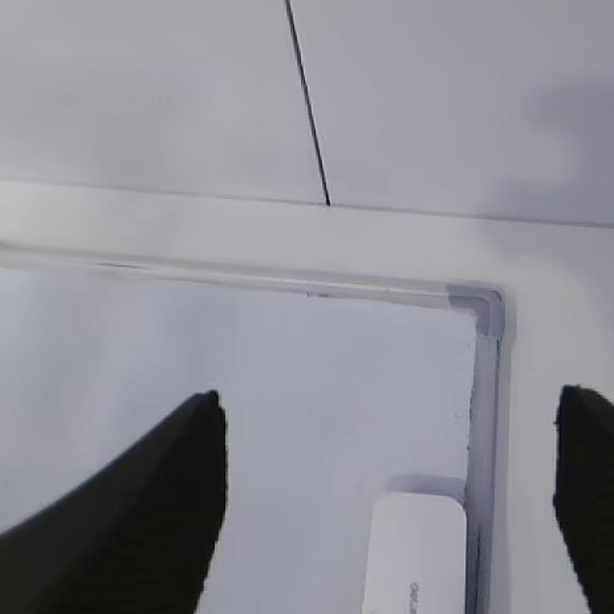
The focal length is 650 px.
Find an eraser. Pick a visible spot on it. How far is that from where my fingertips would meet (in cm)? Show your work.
Where the fingertips would meet: pixel (388, 430), depth ≈ 12.1 cm
Eraser: pixel (415, 564), depth ≈ 40.8 cm
Ahead = object depth − fingertip depth = 40.8 − 12.1 = 28.7 cm
Right of the fingertips ≈ 1.4 cm
Down from the fingertips ≈ 14.3 cm
Total distance = √(ahead² + right² + down²) = √(28.7² + 1.4² + 14.3²) = 32.1 cm
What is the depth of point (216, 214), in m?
0.614
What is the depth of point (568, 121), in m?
0.490
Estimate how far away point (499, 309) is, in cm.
53.0
